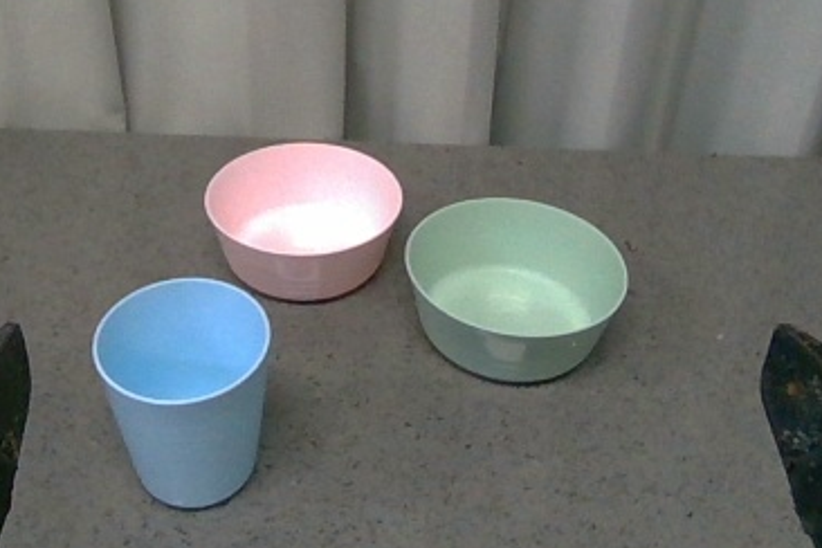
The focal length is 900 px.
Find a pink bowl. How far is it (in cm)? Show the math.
Location: (299, 214)
Edges: (212, 221), (396, 221)
Span in pixels = 396 - 212 = 184 px
Physical span ~ 11.5 cm
Depth = focal length * physical span / span in pixels = 900 * 11.5 / 184 = 56.2 cm
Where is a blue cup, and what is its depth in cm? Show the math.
Location: (180, 349)
Edges: (160, 283), (235, 490)
Span in pixels = sqrt((235 - 160)**2 + (490 - 283)**2) = 220 px
Physical span ~ 10.0 cm
Depth = focal length * physical span / span in pixels = 900 * 10.0 / 220 = 40.9 cm
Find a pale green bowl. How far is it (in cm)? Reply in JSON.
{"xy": [519, 284], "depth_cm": 54.1}
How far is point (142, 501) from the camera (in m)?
0.414
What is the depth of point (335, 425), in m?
0.454
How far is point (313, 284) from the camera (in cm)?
51.8
